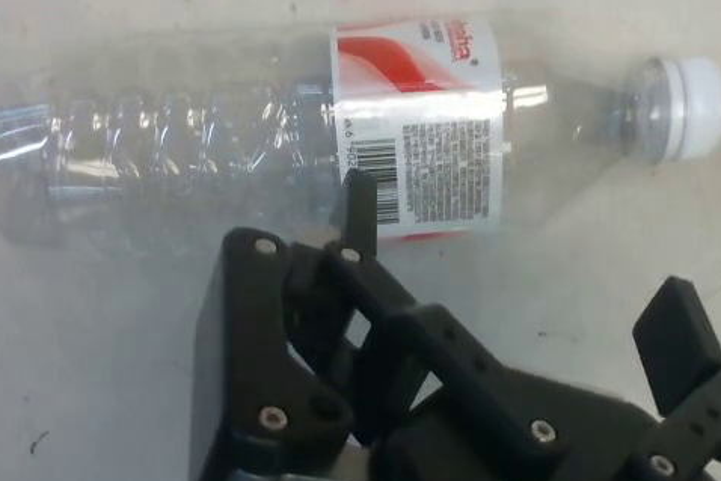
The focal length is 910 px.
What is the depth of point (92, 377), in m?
0.39
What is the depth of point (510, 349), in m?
0.39
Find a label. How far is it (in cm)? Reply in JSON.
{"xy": [420, 130], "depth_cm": 26.5}
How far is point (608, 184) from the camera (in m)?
0.35
